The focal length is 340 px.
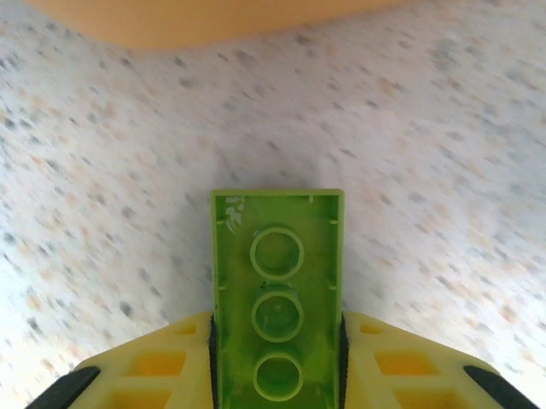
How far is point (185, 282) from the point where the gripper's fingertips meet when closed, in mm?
30

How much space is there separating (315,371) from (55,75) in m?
0.106

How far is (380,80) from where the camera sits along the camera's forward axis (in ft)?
0.305

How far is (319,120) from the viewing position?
0.094 m

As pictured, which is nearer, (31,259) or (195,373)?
(195,373)

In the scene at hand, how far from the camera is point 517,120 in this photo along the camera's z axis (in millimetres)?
95

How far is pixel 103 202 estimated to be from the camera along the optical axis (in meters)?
0.094

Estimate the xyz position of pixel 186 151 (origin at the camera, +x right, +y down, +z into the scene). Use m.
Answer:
(-0.025, -0.016, 0.094)

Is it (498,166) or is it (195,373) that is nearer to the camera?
(195,373)

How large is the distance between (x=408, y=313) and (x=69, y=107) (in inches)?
4.50

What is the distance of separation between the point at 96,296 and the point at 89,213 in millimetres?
25

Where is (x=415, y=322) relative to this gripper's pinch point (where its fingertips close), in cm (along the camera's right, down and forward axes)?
(4.1, 0.0, 0.7)

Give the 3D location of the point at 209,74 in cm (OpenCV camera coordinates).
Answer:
(-1.8, -3.7, 9.2)

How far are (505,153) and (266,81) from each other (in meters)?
0.072

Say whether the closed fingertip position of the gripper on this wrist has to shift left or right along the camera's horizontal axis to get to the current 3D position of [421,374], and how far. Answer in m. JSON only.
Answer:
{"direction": "right", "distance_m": 0.029}

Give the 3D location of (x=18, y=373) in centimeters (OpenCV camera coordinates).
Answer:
(-7.7, 5.0, 9.9)

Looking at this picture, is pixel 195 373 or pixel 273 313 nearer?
pixel 195 373

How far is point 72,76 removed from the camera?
0.091 m

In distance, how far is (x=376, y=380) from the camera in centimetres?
5.8

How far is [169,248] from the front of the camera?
0.316 ft

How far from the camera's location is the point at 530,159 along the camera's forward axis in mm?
96

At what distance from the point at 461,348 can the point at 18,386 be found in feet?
0.443

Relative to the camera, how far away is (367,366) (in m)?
0.063

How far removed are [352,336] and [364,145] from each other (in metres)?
0.052
